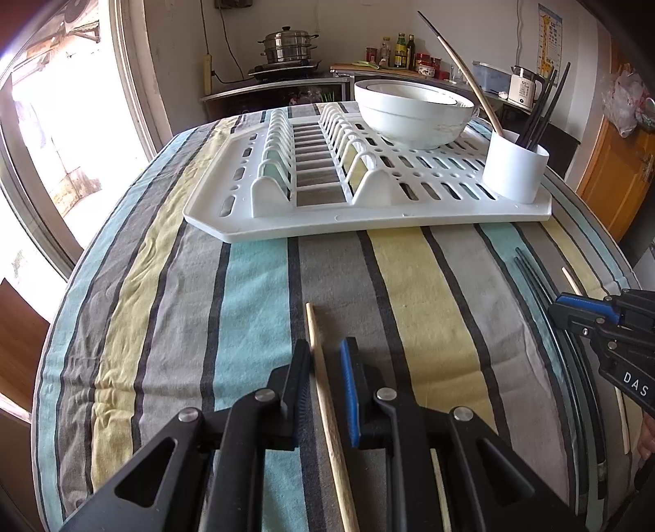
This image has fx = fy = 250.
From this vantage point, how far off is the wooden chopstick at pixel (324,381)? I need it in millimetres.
117 mm.
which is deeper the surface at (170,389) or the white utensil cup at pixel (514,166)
The white utensil cup at pixel (514,166).
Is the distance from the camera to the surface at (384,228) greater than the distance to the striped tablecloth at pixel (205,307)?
Yes.
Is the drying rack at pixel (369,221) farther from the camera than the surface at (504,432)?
Yes.
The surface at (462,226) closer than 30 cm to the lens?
Yes.
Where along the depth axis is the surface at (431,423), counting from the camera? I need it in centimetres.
6.6 cm.
